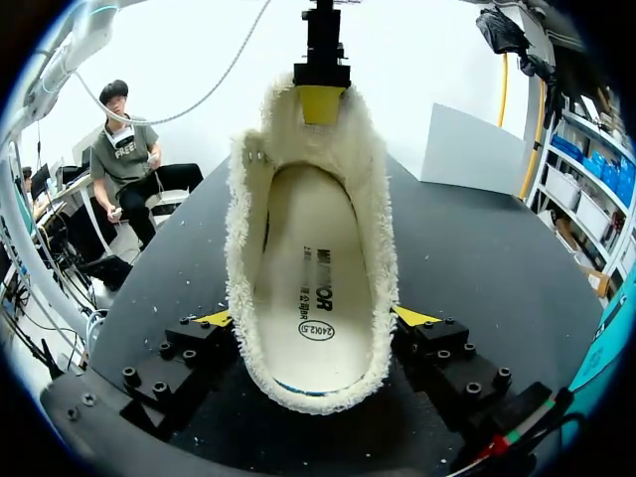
Query: Compute the depth of point (225,130) in camera coordinates. Tell me briefly.
Result: In this image, the depth of point (225,130) is roughly 1245 millimeters.
Query: Compute the depth of point (426,305) in camera coordinates. Tell me briefly.
Result: In this image, the depth of point (426,305) is roughly 136 millimeters.
Query: Compute the depth of point (310,204) in camera coordinates. Tell me briefly.
Result: In this image, the depth of point (310,204) is roughly 148 millimeters.
Query: Compute the depth of point (454,300) in camera coordinates. Tell me briefly.
Result: In this image, the depth of point (454,300) is roughly 137 millimeters.
Query: Compute the depth of point (480,119) in camera coordinates. Tell me briefly.
Result: In this image, the depth of point (480,119) is roughly 244 millimeters.
Query: Compute the depth of point (247,389) in camera coordinates. Tell me briefly.
Result: In this image, the depth of point (247,389) is roughly 89 millimeters.
